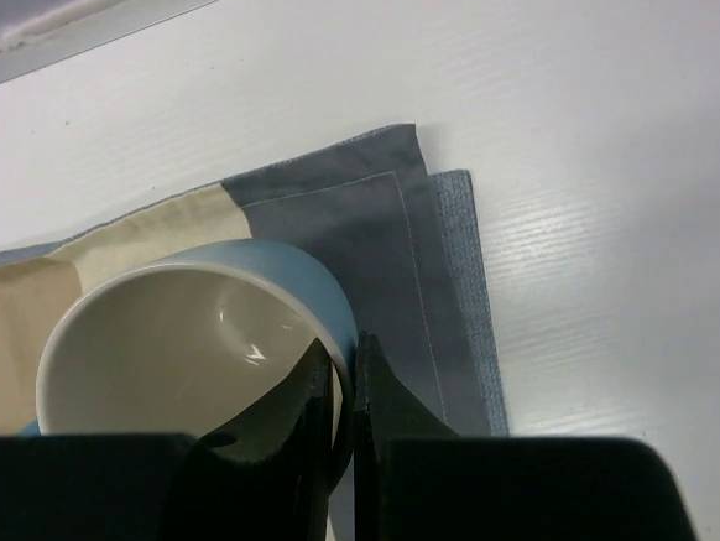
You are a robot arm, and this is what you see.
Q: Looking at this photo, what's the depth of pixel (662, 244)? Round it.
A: Around 9 inches
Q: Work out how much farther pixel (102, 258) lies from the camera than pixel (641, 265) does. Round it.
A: Around 2 inches
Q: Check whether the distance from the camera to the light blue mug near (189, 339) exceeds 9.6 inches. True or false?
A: False
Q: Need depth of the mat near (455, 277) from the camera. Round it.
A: Around 10 inches
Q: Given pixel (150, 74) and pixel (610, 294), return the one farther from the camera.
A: Pixel (150, 74)
